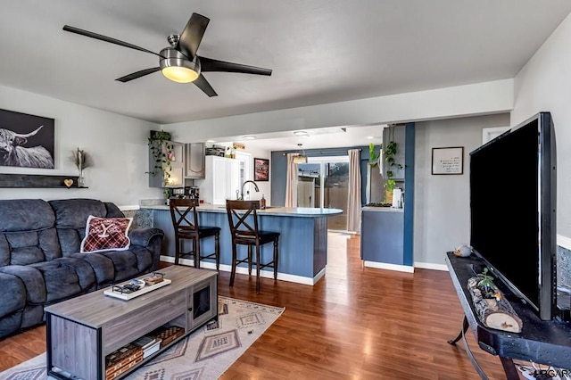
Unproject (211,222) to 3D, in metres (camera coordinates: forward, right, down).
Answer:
(4.36, -1.13, 0.49)

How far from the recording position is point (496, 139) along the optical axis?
169cm

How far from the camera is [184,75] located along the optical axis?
1944 millimetres

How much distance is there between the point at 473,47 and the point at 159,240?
387cm

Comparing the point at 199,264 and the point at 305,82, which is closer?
the point at 305,82

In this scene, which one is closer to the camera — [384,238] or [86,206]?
[86,206]

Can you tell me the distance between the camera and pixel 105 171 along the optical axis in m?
4.19

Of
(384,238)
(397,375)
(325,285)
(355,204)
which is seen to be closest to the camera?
(397,375)

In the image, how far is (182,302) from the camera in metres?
2.21

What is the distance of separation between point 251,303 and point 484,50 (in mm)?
3087

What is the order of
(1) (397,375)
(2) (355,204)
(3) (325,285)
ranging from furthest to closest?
(2) (355,204) → (3) (325,285) → (1) (397,375)

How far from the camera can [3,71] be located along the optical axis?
280 centimetres

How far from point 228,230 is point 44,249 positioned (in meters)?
2.08

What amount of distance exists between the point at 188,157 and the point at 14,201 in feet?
8.23

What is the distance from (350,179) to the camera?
7.36m

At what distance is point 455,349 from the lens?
2176mm

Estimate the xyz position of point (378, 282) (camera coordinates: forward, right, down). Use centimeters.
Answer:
(372, 121, 120)

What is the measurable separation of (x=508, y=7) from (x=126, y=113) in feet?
15.0

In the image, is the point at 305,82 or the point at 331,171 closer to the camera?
the point at 305,82

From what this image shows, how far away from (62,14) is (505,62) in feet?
11.3

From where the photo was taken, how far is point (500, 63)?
8.35 ft

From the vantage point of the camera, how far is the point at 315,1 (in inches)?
66.8

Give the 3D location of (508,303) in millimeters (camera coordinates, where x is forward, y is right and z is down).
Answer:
(1275, 989, 505)
